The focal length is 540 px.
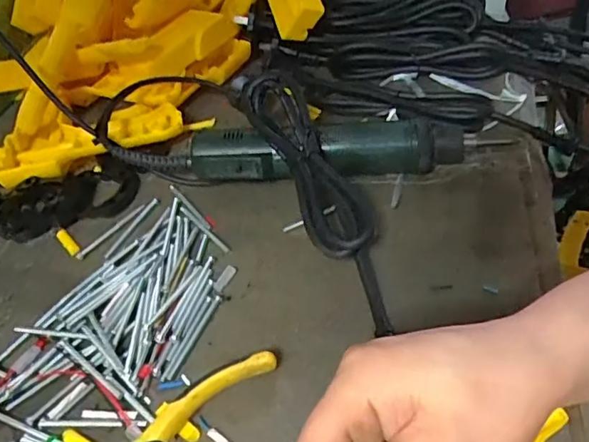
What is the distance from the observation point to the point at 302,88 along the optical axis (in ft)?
1.75

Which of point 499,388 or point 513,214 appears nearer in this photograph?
point 499,388

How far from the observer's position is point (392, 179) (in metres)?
0.43

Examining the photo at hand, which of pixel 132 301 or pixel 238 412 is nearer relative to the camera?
pixel 238 412

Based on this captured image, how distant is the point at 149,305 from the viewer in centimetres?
36.1

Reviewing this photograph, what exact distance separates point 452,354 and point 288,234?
0.724 ft

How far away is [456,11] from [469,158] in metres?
0.18

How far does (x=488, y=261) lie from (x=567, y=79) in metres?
0.26

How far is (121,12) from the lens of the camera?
1.797ft

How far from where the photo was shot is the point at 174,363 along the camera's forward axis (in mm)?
334

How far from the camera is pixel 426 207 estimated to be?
0.40 meters

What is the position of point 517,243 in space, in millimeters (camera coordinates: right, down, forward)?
(154, 15, 369)

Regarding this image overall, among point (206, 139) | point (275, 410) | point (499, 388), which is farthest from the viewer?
point (206, 139)

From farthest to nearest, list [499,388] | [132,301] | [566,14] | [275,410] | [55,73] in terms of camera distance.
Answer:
[566,14] > [55,73] > [132,301] > [275,410] > [499,388]

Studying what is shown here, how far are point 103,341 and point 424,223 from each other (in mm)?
230

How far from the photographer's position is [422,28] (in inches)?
20.55

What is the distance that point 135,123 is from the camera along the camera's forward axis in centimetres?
48.7

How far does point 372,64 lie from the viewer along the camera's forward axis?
51.7cm

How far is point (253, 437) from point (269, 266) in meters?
0.12

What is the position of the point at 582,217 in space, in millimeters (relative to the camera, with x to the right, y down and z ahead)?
(493, -7, 912)

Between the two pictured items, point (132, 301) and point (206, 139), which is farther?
point (206, 139)

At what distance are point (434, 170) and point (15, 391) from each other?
328 millimetres

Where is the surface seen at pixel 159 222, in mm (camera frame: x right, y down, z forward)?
(-103, 1, 421)
